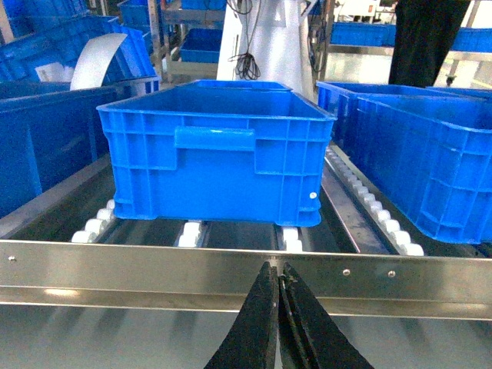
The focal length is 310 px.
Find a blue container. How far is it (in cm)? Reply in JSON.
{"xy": [198, 154], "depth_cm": 41.9}
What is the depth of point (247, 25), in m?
1.553
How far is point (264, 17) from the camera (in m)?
1.548
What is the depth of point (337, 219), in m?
0.462
